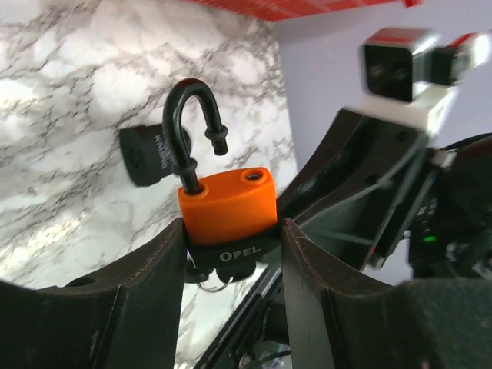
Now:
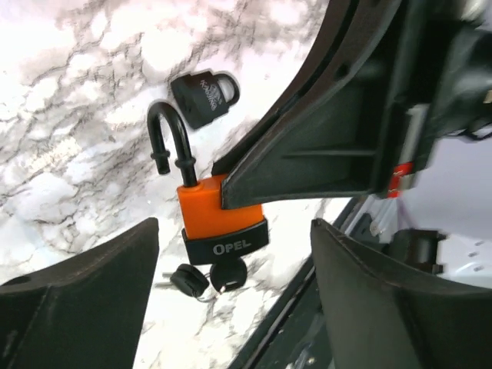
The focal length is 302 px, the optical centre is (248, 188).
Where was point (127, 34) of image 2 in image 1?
[78, 65]
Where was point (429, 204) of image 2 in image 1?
hidden
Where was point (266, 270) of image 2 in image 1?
[184, 341]
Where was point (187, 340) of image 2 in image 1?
out of view
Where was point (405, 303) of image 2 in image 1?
on the gripper
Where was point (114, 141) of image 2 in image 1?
[34, 195]
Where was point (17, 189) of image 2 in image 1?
out of view
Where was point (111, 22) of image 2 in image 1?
[60, 48]
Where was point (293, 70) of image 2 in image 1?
[243, 128]
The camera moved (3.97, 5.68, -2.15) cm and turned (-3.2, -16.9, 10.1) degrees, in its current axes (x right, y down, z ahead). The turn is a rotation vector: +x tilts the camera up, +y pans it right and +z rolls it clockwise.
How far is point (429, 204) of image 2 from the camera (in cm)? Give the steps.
In image 1: hidden, so can't triangulate
Depth by eye ≈ 70.3 cm
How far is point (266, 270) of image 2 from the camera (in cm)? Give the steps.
In image 1: (184, 341)
Lens distortion: small
Without the rotation = (184, 341) rotated by (3.2, 16.9, -10.1) degrees = (300, 320)
Disparity in y = 320 − 270 = 50 px
Pixels from centre = 320 − 188 = 132 px
Depth = (focal length × move down − pixels from centre × move ahead) ÷ disparity = (302 × 5.68 − 132 × (-2.15)) ÷ 50 = (1715.36 − (-283.8)) ÷ 50 = 1999.16 ÷ 50 = 40.0 cm
